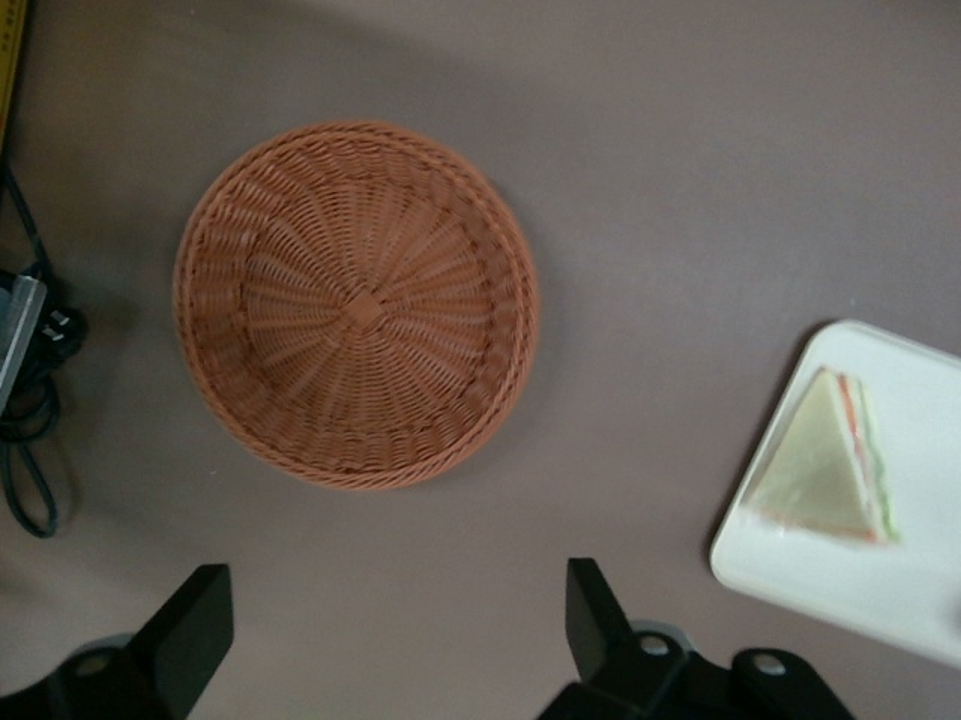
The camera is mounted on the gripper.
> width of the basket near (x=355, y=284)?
Approximately 29.4 centimetres.
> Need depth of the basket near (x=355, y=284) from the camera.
Approximately 50.7 centimetres.
